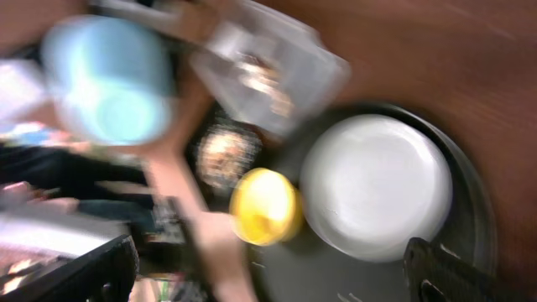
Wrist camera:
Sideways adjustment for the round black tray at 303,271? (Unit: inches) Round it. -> 2 in to the right
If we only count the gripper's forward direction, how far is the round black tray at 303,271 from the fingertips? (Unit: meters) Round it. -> about 0.22 m
